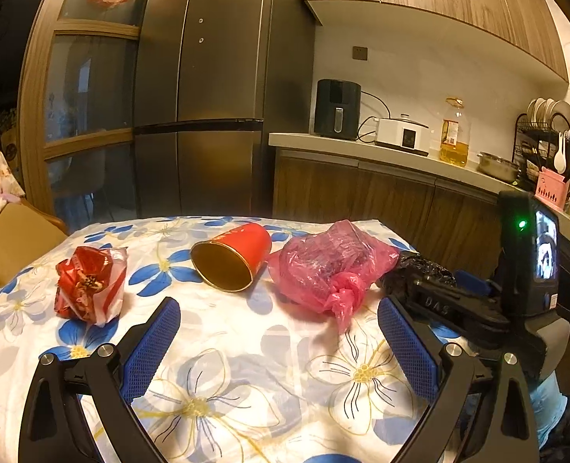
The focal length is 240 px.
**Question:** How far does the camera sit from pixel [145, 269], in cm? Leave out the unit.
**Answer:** 27.2

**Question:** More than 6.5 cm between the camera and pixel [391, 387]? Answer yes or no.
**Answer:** yes

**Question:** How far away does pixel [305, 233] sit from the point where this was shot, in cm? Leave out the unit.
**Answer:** 44.5

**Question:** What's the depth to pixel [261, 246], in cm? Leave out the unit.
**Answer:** 28.2

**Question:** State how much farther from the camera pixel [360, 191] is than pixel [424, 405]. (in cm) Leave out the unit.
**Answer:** 70.3

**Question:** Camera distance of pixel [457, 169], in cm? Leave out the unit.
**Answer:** 65.8

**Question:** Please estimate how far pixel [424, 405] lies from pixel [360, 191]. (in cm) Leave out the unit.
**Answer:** 77.6

